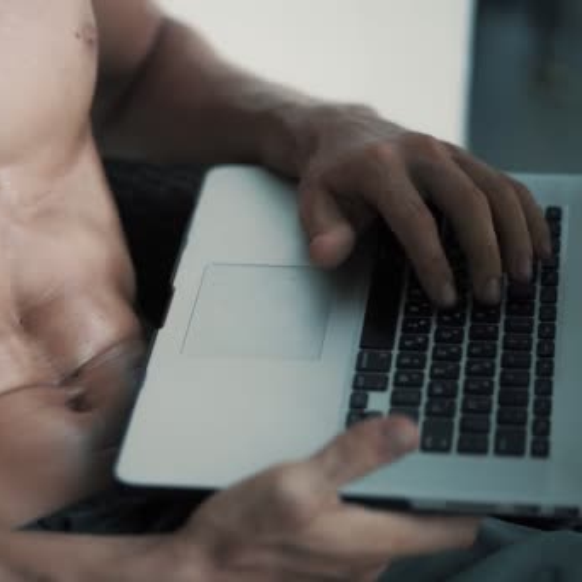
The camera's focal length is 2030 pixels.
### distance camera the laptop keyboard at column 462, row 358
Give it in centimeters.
about 113.2 cm

